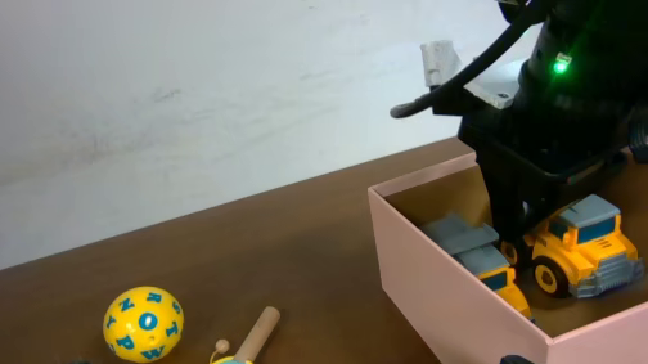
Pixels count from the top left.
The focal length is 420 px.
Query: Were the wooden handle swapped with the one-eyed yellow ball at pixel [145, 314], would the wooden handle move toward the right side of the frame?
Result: no
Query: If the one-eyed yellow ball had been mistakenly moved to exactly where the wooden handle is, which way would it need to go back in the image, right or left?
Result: left
